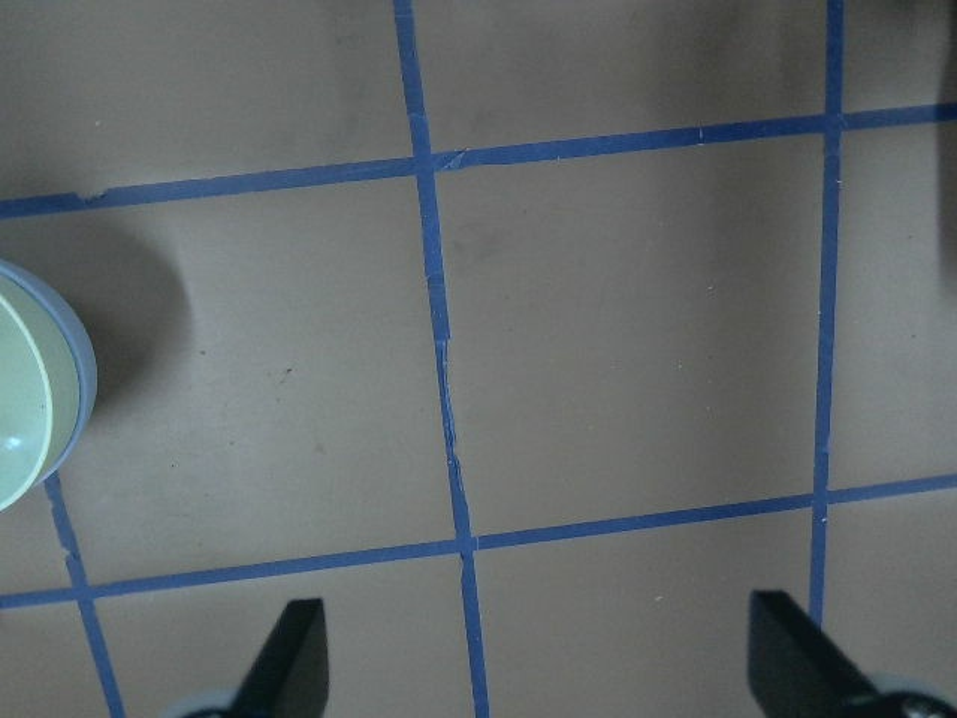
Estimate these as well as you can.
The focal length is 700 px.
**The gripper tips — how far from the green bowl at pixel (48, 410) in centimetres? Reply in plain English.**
About 28.0 centimeters straight-line.

